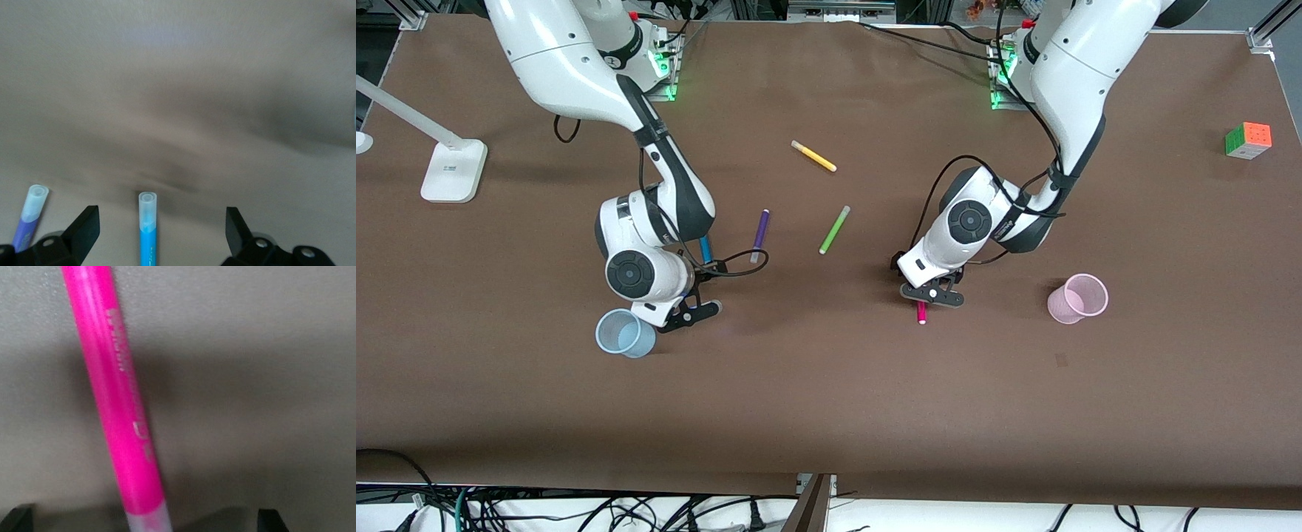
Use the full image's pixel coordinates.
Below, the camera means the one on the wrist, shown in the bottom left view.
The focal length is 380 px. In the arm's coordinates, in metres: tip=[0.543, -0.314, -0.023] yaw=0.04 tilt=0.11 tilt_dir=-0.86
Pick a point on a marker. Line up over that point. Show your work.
Marker: at (113, 389)
Where the gripper would land: (146, 517)
Offset right in the picture ≈ -0.009 m
Offset up in the picture ≈ 0.062 m
Picture right, in the arm's axes = (cos(yaw), sin(yaw)) = (cos(0.04), sin(0.04)) = (0.999, 0.040)
Picture up, in the arm's axes = (-sin(yaw), cos(yaw)) = (-0.040, 0.999)
Move = offset right * picture right + offset up * picture up = -0.009 * (0.999, 0.040) + 0.062 * (-0.040, 0.999) = (-0.011, 0.062) m
Goal = tip + move = (0.543, -0.314) + (-0.011, 0.062) = (0.532, -0.252) m
Length of the move = sqrt((-0.011)^2 + 0.062^2) = 0.063 m
Already lined up (within 0.02 m)? 0.063 >= 0.02, so no
